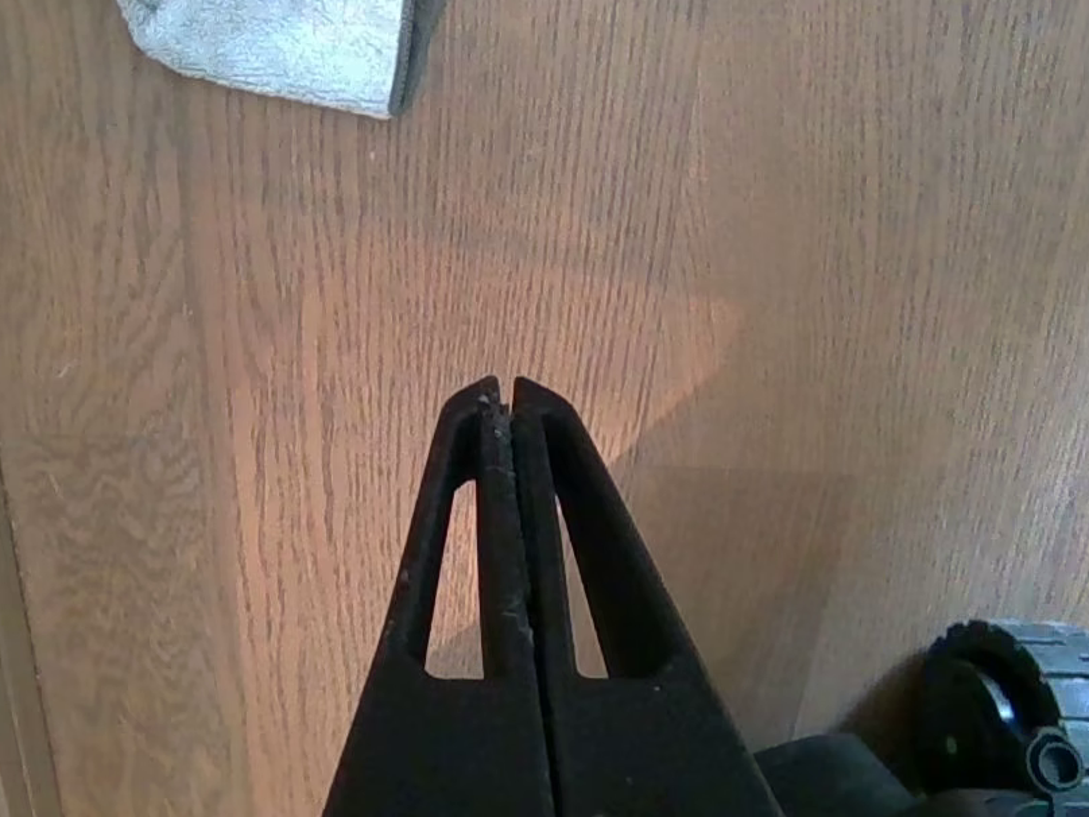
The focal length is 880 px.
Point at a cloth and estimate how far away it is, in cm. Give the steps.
Position in the image: (276, 26)
Edge pixels: (134, 37), (411, 37)
Size in pixels = 411 - 134 = 277 px
True size ~ 12.7 cm
Depth = focal length * true size / size in pixels = 880 * 12.7 / 277 = 40.3 cm
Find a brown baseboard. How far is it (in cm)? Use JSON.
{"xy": [2, 747], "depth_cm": 54.0}
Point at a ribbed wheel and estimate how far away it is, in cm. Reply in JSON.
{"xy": [1019, 676], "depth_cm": 46.8}
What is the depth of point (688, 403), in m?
0.496
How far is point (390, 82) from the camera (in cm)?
41.3
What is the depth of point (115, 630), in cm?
56.2
